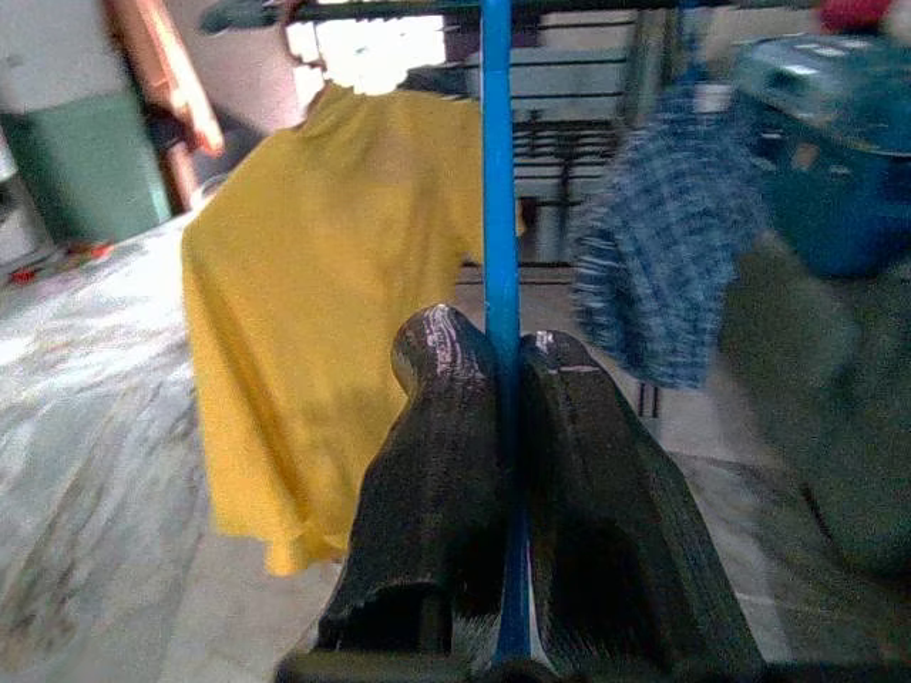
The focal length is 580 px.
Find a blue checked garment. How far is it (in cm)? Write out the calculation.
Location: (662, 272)
Edges: (619, 363), (728, 85)
Span in pixels = √((728 − 619)² + (363 − 85)²) = 299 px
Physical span ≈ 28.2 cm
Distance = focal length × physical span ÷ span in pixels = 580 × 28.2 ÷ 299 = 54.7 cm
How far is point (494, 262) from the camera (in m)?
0.10
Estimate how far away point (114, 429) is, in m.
1.25
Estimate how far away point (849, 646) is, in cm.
81.2
